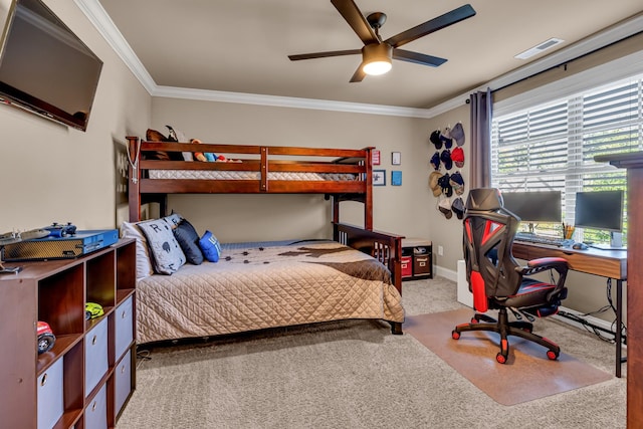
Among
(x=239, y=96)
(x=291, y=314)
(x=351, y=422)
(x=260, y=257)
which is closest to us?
(x=351, y=422)

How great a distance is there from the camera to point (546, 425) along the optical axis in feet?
5.07

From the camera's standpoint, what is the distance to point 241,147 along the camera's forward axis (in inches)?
113

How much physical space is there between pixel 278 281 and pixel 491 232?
1.53 meters

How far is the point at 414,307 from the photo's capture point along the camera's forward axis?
3.22 metres

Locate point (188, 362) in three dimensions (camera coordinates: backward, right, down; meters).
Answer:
(-2.16, -0.90, 1.00)

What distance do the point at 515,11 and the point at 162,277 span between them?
3072mm

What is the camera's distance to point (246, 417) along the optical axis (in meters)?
1.61

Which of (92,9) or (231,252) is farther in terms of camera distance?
(231,252)

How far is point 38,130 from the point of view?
5.30 ft

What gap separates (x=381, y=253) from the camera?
2.87 meters

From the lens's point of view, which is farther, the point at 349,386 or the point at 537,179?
the point at 537,179

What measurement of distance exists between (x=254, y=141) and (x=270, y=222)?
1044 millimetres

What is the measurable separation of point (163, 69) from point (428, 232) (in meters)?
3.91

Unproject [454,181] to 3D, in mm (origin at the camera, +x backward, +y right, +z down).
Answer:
(-4066, 1696, -422)

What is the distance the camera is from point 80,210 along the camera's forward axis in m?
2.07

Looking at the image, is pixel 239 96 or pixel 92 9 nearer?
pixel 92 9

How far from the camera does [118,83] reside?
2.65 m

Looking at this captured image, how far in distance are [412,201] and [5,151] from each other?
14.0 feet

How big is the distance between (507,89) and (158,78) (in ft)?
12.3

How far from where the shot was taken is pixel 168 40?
8.53 feet

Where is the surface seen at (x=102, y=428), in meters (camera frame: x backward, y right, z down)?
(-1.43, -0.98, 0.96)

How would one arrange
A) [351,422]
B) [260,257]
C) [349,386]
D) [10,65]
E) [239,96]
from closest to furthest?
[10,65], [351,422], [349,386], [260,257], [239,96]
